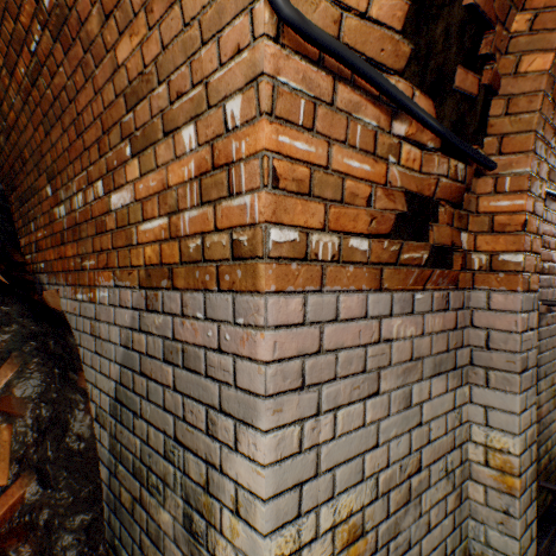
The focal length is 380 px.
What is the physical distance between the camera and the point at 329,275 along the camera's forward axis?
1.18 meters

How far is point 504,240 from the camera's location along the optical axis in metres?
1.77

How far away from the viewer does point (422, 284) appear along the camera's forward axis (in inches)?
61.2

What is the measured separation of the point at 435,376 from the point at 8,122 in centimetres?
367

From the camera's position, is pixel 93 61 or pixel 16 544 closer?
pixel 93 61

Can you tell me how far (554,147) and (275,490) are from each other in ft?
9.21

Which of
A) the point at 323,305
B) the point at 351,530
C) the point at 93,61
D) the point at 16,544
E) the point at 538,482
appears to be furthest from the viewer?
the point at 538,482

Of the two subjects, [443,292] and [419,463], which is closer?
[419,463]

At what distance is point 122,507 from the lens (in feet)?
5.88

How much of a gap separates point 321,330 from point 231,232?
402 millimetres

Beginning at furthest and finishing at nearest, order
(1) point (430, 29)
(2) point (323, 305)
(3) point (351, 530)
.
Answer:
(1) point (430, 29)
(3) point (351, 530)
(2) point (323, 305)

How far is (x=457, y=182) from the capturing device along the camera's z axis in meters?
1.63

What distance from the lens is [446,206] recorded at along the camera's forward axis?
5.30 ft

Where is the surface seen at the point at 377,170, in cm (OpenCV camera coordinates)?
(34, -37, 131)

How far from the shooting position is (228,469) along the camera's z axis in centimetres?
115

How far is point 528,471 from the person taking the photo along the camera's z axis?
5.97ft

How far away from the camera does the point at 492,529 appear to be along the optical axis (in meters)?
1.81

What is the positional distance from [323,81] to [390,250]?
604 millimetres

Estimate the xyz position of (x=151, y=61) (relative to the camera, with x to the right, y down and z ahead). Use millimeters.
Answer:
(-464, -796, 1374)

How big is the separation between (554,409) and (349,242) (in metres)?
2.78

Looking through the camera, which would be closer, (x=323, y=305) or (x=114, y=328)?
(x=323, y=305)

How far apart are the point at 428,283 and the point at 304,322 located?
28.7 inches

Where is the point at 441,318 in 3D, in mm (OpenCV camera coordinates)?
(719, 179, 1685)
